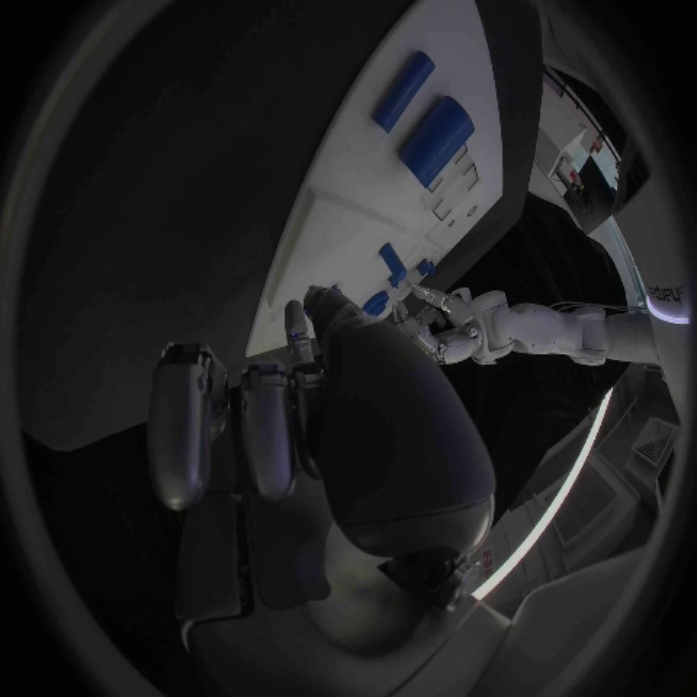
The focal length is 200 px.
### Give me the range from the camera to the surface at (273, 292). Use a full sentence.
The distance from the camera to the surface at (273, 292) is 17.0 centimetres.

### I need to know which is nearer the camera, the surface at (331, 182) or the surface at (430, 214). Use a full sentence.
In the comparison between the surface at (331, 182) and the surface at (430, 214), the closer to the camera is the surface at (331, 182).

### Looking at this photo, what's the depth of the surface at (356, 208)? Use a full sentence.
The camera sees the surface at (356, 208) at a depth of 14.9 centimetres.

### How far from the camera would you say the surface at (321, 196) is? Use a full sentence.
Looking through the camera, the surface at (321, 196) is about 12.1 centimetres away.

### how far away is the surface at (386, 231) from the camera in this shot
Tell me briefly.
The depth at the surface at (386, 231) is 19.1 centimetres.

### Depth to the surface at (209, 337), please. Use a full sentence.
Relative to the camera, the surface at (209, 337) sits at a depth of 18.2 centimetres.

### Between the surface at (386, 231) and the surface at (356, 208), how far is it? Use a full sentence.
Taking depth into account, the surface at (356, 208) and the surface at (386, 231) are 5.5 centimetres apart.

